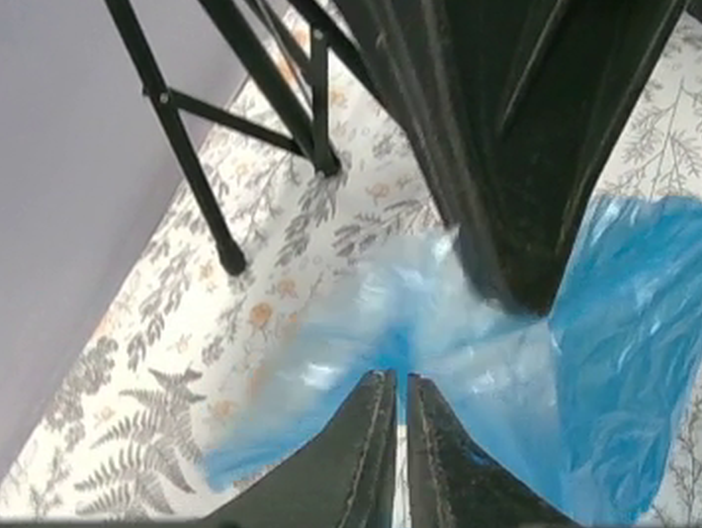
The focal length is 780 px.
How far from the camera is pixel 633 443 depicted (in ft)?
0.545

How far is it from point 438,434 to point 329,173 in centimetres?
50.2

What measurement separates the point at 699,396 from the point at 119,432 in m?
0.394

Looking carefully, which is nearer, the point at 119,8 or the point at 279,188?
the point at 119,8

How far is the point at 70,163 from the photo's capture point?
0.604 m

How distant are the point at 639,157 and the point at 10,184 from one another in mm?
437

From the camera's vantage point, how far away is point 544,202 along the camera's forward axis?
0.499 feet

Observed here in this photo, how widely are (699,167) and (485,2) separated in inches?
15.49

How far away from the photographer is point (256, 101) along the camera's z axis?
69.0cm

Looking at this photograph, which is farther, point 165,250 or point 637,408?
point 165,250

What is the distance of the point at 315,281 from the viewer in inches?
22.18

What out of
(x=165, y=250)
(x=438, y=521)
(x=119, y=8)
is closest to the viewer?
(x=438, y=521)

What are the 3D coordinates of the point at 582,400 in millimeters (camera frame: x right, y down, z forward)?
(48, 29, 158)

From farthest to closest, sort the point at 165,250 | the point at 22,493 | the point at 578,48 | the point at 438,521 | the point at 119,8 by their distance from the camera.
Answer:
1. the point at 165,250
2. the point at 22,493
3. the point at 119,8
4. the point at 578,48
5. the point at 438,521

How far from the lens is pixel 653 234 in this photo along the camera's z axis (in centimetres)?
16.3

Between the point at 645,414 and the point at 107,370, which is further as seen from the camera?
the point at 107,370

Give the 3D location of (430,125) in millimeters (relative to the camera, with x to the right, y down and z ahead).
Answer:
(15, -27, 150)

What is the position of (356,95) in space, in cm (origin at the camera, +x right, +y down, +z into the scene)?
(0.6, -13.7, 64.3)

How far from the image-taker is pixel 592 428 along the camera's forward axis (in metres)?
0.160

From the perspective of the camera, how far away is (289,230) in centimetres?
59.8

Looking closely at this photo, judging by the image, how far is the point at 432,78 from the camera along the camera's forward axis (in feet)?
0.473

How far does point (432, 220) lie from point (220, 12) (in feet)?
0.633

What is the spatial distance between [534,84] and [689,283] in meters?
0.055
